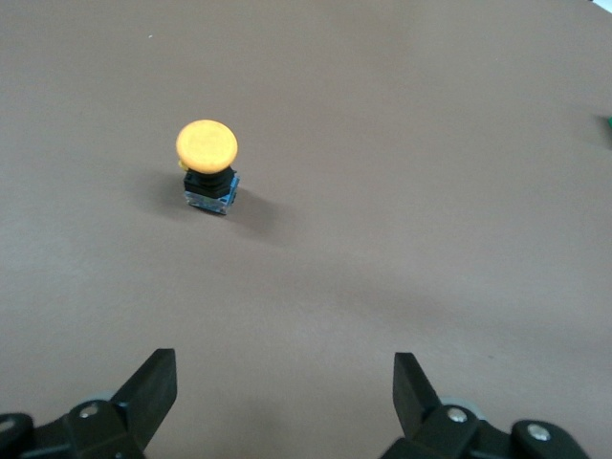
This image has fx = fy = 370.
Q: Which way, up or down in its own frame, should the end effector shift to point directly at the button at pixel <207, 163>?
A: up
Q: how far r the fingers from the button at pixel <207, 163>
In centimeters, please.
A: 13.9
